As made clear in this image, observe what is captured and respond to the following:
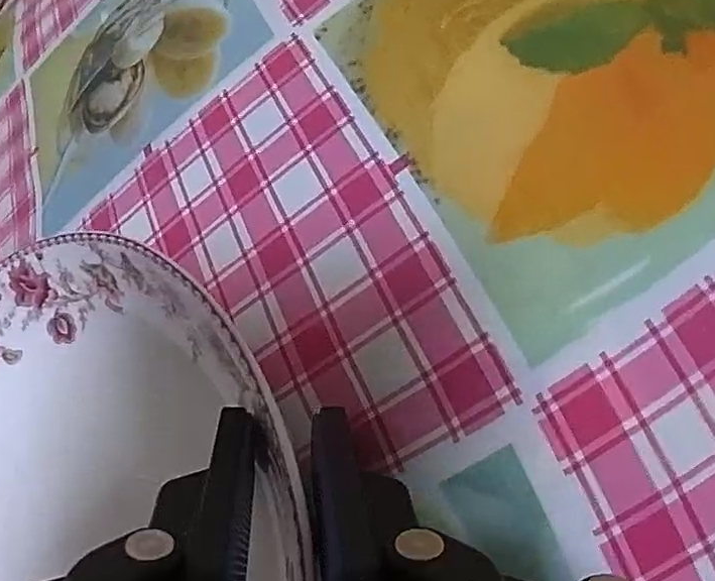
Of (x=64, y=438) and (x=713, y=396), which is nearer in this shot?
(x=713, y=396)

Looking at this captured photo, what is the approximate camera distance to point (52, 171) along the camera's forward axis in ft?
0.722

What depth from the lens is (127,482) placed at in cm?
14.7

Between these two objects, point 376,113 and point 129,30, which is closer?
point 376,113

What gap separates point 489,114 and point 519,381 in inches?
2.36

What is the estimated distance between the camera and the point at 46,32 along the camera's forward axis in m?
0.264

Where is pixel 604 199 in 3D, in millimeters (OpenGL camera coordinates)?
(50, 17, -116)

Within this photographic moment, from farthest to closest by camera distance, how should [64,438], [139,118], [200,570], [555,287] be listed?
[139,118] → [64,438] → [555,287] → [200,570]

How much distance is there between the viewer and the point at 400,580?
75 millimetres

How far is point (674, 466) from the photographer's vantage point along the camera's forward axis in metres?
0.095

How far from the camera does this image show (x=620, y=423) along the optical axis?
0.337ft

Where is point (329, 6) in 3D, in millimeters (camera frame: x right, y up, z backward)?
(-7, 83, -169)

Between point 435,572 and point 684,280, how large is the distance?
0.228 ft

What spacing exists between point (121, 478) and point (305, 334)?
0.063m

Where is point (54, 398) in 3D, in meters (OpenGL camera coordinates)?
(-0.087, -0.033, -0.163)

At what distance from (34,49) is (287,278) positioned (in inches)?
8.69

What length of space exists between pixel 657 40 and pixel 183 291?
11.9 centimetres

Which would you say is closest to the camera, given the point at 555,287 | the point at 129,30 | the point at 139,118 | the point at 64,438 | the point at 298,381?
the point at 555,287

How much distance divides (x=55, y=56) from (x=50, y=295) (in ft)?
0.515

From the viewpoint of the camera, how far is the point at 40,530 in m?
0.160

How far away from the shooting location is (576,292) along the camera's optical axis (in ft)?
0.374

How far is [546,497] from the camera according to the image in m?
0.105

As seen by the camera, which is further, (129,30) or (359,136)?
(129,30)
